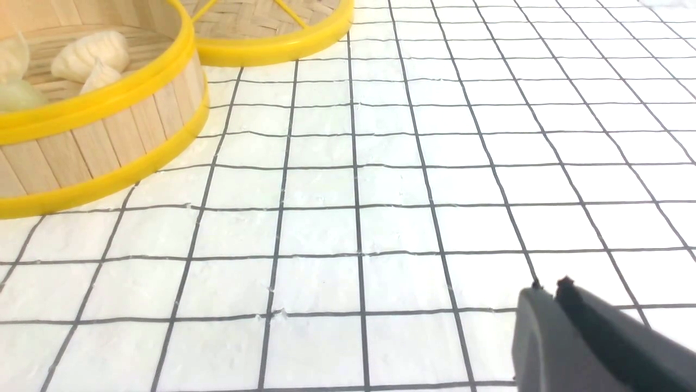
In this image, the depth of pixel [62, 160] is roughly 29 centimeters.
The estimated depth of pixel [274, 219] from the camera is 30 centimeters.
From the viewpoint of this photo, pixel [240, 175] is 33 centimeters away.
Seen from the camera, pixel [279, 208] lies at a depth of 30 centimeters.
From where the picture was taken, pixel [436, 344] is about 24 centimeters away.
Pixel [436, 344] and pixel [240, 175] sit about 17 centimeters from each other.
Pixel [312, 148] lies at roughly 35 centimeters from the camera.
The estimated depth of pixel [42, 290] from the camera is 26 centimeters.
